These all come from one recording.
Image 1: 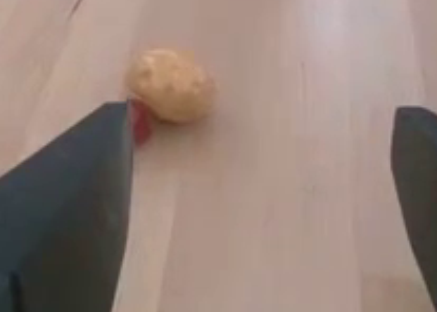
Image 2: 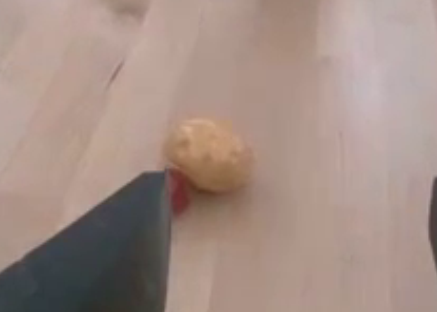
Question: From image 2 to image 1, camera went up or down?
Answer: down

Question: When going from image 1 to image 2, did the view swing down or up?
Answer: up

